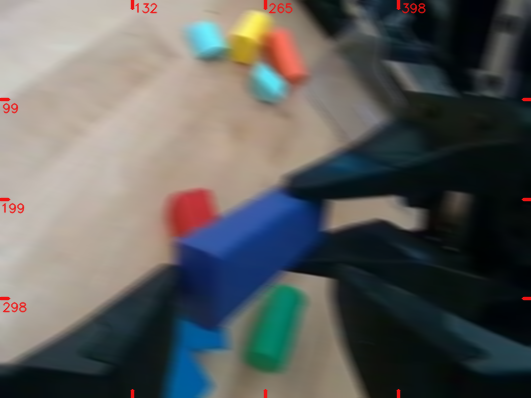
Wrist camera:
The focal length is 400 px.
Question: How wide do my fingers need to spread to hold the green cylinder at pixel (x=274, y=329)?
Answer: About 32 millimeters across.

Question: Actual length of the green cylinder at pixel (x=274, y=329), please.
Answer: Around 69 millimeters, longest side.

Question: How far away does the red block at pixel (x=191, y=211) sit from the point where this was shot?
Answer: 281 millimeters from the camera.

